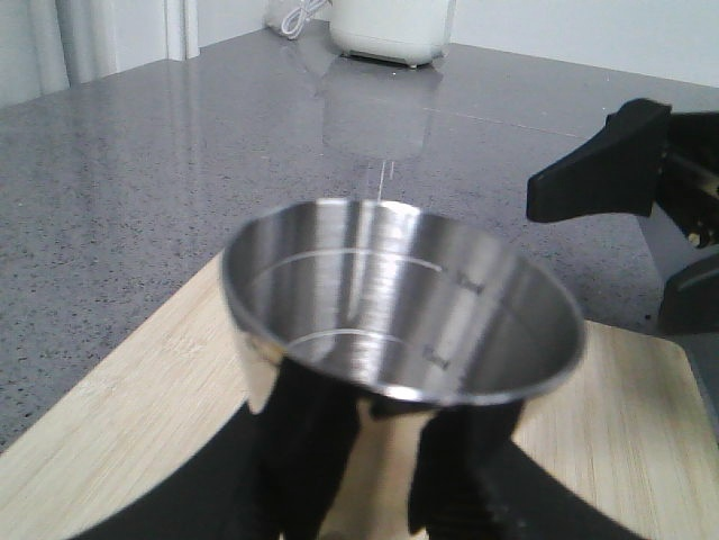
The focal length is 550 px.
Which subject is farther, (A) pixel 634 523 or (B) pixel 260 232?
(A) pixel 634 523

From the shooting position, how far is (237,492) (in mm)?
70

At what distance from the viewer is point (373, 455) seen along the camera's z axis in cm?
6.2

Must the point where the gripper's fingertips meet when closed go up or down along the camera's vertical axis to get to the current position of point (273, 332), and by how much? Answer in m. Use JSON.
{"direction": "up", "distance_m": 0.019}

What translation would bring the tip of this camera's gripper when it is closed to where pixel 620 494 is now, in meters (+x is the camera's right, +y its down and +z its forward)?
(0.106, 0.067, 0.110)

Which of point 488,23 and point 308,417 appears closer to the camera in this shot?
point 308,417

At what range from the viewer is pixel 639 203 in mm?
266

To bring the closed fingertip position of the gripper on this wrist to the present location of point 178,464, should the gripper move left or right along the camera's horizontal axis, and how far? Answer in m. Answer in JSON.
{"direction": "left", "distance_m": 0.070}

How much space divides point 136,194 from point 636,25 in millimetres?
1138

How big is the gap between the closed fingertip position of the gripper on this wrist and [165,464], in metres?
0.132

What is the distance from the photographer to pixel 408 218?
0.101 metres

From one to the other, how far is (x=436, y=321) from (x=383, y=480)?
41mm

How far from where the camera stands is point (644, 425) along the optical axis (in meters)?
0.262

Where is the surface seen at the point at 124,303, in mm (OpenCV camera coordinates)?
(-136, 32, 322)

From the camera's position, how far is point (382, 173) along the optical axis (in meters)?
0.542

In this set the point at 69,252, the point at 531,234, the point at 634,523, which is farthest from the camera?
the point at 531,234

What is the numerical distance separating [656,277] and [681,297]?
276 millimetres

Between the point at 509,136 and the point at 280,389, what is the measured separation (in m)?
0.690

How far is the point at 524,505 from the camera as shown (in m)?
0.069

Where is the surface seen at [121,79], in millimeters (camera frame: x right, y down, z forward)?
(-296, -209, 695)

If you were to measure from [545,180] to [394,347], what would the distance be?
165mm

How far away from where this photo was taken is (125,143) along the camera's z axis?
0.528 m

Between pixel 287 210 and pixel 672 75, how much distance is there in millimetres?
1360

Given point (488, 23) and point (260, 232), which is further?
point (488, 23)

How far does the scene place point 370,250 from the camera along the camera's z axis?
0.101m

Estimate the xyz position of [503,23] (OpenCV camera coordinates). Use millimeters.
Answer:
(316, -493, 1227)

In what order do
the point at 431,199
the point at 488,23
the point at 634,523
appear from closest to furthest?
the point at 634,523 < the point at 431,199 < the point at 488,23
